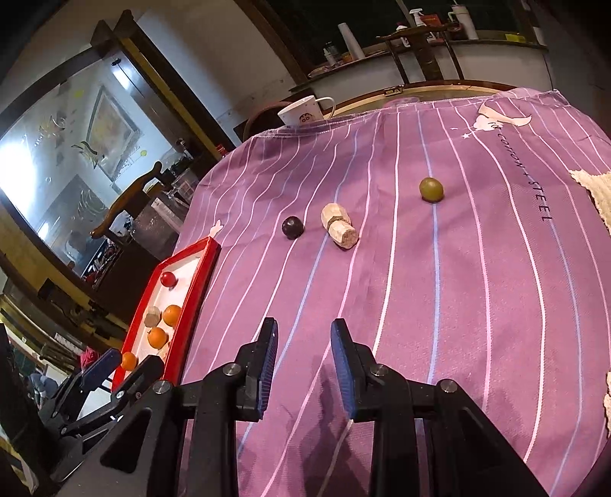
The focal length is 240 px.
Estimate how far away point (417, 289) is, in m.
0.172
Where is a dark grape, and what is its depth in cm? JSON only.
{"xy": [292, 226], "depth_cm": 29.3}
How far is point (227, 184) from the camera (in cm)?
52.4
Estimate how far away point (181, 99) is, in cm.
129.9
